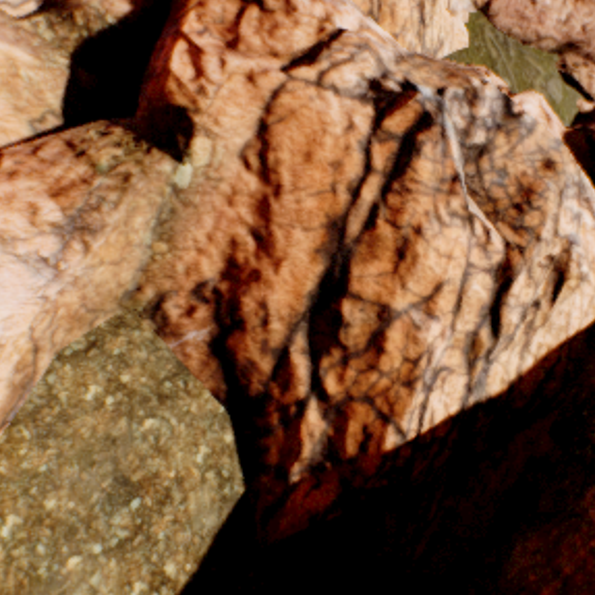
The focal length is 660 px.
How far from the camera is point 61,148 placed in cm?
1266

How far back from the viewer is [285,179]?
12.8 metres

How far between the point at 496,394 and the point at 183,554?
679 cm

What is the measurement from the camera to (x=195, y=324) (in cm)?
1290

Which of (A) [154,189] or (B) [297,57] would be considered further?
(B) [297,57]

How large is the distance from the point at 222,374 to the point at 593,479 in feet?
25.2

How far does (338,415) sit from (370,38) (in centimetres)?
774

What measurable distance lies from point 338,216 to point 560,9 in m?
16.3

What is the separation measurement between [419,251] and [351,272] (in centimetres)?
137

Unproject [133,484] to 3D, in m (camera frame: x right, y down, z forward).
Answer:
(-2.55, 3.03, 11.55)

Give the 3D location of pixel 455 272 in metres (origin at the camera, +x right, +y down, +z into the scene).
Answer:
(3.12, -0.50, 12.60)

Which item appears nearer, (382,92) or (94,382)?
(94,382)

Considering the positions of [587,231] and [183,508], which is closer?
[183,508]

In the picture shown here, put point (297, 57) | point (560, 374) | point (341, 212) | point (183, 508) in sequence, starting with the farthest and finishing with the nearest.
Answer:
point (560, 374)
point (297, 57)
point (341, 212)
point (183, 508)

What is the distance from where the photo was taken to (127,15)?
49.1 ft

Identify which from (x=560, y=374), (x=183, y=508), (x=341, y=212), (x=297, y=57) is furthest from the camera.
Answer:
(x=560, y=374)

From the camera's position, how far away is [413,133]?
12723 millimetres

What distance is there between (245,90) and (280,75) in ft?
2.49

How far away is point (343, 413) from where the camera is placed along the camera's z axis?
12409mm

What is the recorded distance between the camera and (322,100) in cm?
1293

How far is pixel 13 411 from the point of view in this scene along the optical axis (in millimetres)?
11016

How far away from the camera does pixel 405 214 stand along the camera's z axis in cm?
1254

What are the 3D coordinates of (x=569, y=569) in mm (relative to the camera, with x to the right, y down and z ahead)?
(4848, 4832, 11162)
